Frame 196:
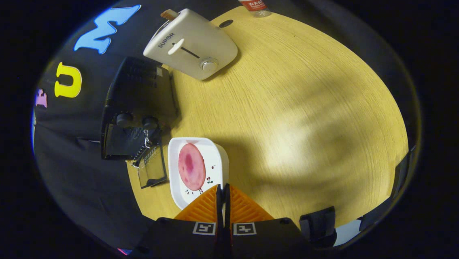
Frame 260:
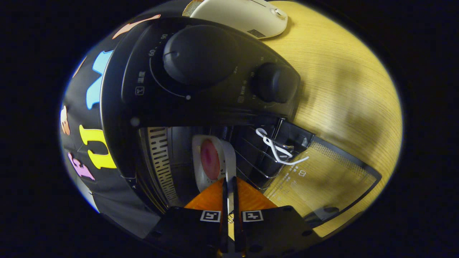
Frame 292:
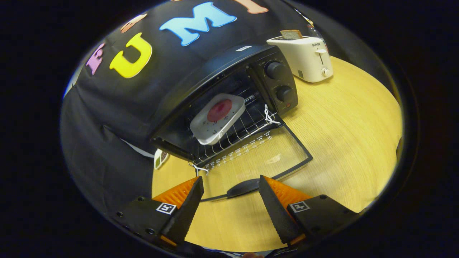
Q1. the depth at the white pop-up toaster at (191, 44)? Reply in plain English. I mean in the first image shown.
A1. The white pop-up toaster at (191, 44) appears at a camera distance of 17.4 cm.

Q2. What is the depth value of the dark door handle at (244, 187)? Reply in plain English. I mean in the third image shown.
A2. The photo places the dark door handle at (244, 187) at a depth of 21.5 cm.

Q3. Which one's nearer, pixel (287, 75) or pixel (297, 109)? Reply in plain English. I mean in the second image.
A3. Of pixel (287, 75) and pixel (297, 109), the lower depth value goes to pixel (287, 75).

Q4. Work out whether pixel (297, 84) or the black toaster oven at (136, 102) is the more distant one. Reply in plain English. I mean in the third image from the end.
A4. Comparing the black toaster oven at (136, 102) and pixel (297, 84), the more distant object is the black toaster oven at (136, 102).

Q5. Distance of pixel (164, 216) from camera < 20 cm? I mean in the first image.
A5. no

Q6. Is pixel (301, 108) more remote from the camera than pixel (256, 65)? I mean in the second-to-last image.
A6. yes

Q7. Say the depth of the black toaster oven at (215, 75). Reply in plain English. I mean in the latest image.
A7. In camera coordinates, the black toaster oven at (215, 75) has a depth of 15.3 cm.

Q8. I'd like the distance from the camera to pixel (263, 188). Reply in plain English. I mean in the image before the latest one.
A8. The camera sees pixel (263, 188) at a depth of 14.6 cm.

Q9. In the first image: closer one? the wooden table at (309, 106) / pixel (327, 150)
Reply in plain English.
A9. In the comparison between the wooden table at (309, 106) and pixel (327, 150), the closer to the camera is pixel (327, 150).

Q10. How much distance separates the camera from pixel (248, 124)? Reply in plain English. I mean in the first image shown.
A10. From the lens, pixel (248, 124) is about 21.1 cm away.

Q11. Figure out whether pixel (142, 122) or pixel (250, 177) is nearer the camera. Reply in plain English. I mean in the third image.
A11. Between pixel (250, 177) and pixel (142, 122), the one more in the foreground is pixel (250, 177).

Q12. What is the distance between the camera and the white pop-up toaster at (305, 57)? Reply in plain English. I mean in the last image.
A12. The z-distance from the camera to the white pop-up toaster at (305, 57) is 18.9 cm.

